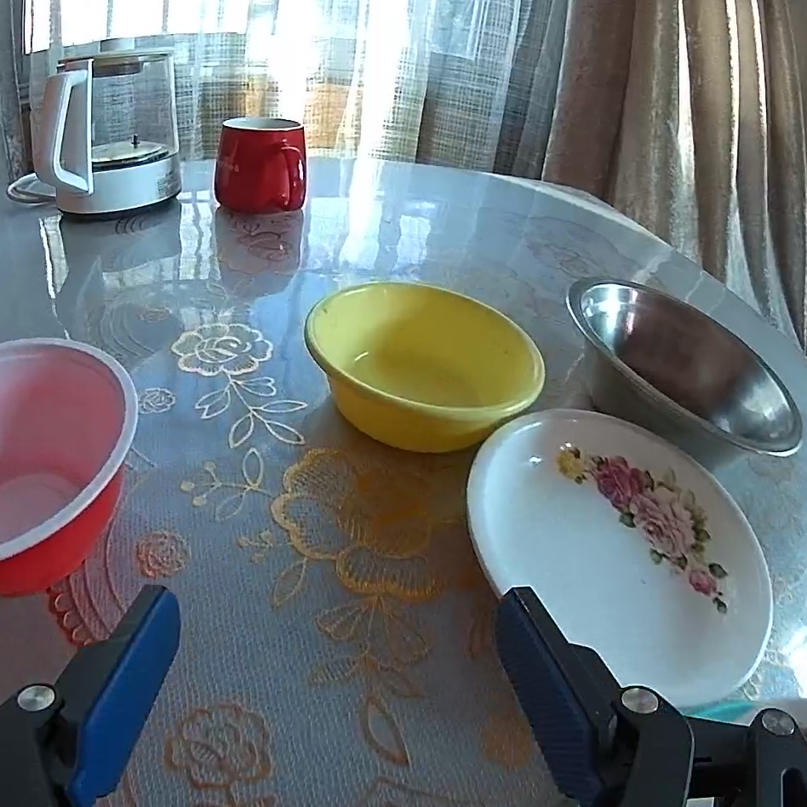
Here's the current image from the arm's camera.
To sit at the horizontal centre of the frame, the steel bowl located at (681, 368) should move left.
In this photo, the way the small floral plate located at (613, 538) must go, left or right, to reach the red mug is left.
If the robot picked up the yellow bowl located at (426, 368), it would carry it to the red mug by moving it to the left in the frame.
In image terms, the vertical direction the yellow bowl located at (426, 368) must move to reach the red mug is up.
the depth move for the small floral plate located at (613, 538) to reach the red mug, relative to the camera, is farther
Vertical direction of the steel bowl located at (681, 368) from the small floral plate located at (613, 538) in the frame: up
